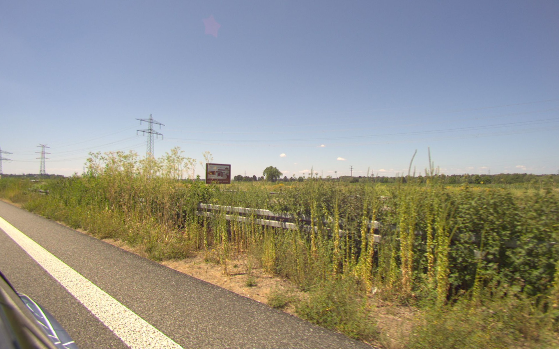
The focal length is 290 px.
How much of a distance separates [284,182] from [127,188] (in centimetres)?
510

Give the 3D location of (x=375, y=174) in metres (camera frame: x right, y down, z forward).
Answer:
(1.57, 0.01, 4.55)

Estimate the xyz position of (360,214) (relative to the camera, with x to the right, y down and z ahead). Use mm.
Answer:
(1259, 591, 4280)

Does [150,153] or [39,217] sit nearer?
[150,153]

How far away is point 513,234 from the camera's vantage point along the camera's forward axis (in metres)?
2.79

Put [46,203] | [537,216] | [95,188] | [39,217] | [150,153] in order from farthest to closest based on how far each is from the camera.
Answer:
[46,203] > [39,217] > [95,188] > [150,153] > [537,216]

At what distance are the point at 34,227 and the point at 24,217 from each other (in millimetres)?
3536

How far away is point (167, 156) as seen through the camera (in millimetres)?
6638

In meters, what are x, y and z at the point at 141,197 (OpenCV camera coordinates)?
(-3.65, 0.64, 7.95)

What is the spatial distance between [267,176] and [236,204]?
1.18m

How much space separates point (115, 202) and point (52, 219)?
3.61m

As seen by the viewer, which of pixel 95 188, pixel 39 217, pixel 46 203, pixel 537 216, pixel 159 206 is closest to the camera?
pixel 537 216

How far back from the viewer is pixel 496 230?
3193 mm

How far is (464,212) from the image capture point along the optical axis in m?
3.21

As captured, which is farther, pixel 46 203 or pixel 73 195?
pixel 46 203

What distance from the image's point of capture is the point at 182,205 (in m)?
7.21

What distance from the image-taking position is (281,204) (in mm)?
5727

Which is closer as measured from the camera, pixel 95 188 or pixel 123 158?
pixel 123 158

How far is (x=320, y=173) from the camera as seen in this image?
16.0ft

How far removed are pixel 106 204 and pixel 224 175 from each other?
107 ft

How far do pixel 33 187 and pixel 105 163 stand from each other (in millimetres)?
14253

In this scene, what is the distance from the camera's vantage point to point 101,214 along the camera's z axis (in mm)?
9660

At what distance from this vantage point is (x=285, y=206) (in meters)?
5.38
